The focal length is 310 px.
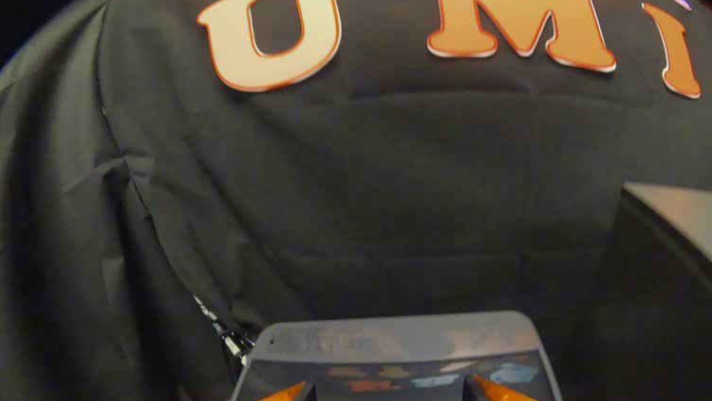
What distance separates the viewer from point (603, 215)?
46.6cm

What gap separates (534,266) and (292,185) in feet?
1.758

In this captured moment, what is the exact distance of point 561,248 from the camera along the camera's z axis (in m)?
0.516

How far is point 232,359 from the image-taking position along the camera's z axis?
0.796 metres

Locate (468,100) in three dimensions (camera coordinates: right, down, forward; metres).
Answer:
(0.182, -0.205, 0.473)

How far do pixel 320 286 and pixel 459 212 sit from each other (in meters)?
0.374

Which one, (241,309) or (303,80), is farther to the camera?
(241,309)

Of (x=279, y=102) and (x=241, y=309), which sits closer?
(x=279, y=102)

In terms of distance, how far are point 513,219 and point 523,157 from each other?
14.1 centimetres

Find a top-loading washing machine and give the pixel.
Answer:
[392, 343]

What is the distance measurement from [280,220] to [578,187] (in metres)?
0.614

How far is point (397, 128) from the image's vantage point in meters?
0.524

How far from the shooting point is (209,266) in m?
0.712

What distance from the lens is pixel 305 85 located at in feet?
1.745

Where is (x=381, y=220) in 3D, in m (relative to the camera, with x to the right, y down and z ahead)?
(0.049, 0.045, 0.595)

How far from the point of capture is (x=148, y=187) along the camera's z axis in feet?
1.982

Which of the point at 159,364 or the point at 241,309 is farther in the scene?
the point at 241,309

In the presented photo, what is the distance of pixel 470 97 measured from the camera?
18.51 inches
